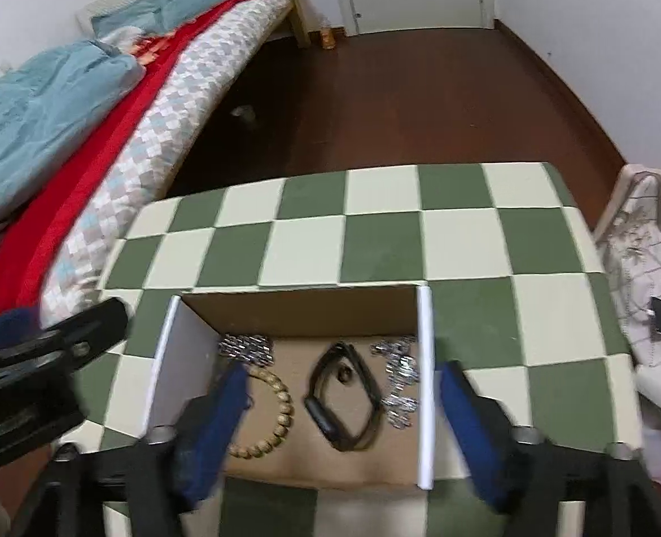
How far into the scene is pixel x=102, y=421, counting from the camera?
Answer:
268 mm
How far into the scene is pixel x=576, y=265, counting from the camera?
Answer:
254 mm
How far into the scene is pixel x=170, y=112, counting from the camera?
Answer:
618 mm
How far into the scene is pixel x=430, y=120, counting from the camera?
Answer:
1132 mm
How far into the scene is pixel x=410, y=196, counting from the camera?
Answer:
339 mm
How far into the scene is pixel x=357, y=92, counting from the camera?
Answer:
1342 mm
